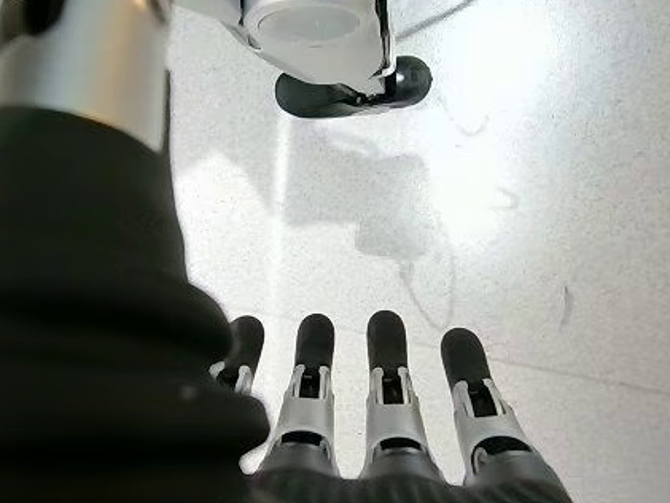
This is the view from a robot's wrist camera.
### What is the distance between the camera and the surface at (618, 78) in cm?
53.8 cm

### How far away from the viewer does the surface at (627, 279) sit in cm?
58.7 cm

### Distance of the surface at (420, 349) from the lens in cm?
65.9 cm

### how far away is the surface at (325, 126) from the camera in this shot
(in cm)
61.0 cm

### Range to the surface at (538, 110) in cm?
56.0 cm

### Does the surface at (419, 131) lie beyond 27 cm of the camera? Write 1 for yes and 0 for no.
1

### Has the surface at (247, 202) got more than 30 cm of space between it and the camera? Write 1 for yes and 0 for no.
1

